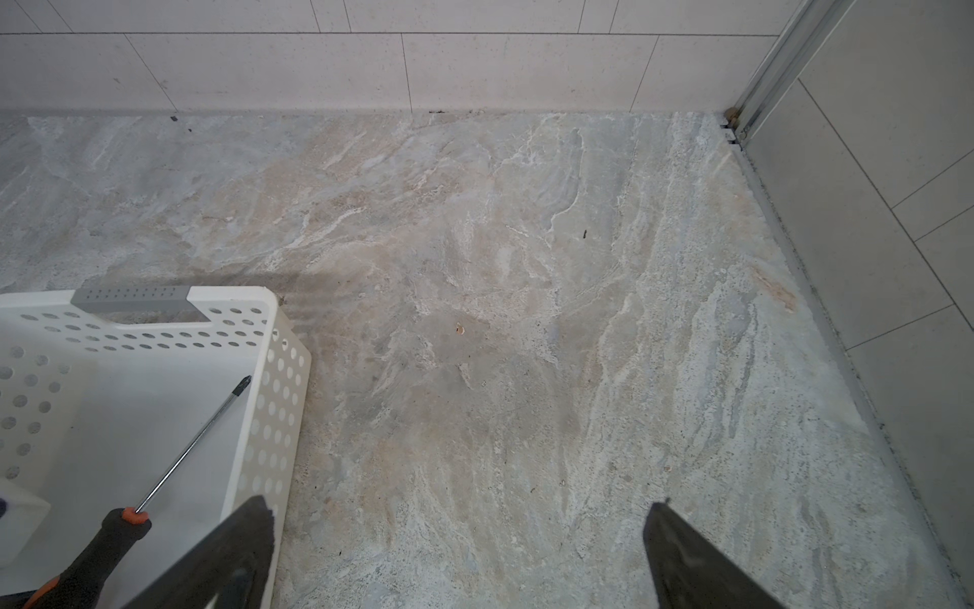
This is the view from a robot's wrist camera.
### The gripper needs to line up with the screwdriver; what side-to-side move does that take? [centimetres] Answer in a sentence.
Taken left-right from the claw, the screwdriver is located 24.8 cm left.

